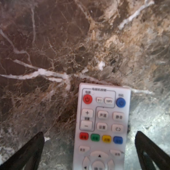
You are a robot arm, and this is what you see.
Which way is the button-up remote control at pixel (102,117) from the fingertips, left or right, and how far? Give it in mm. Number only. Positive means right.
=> 14
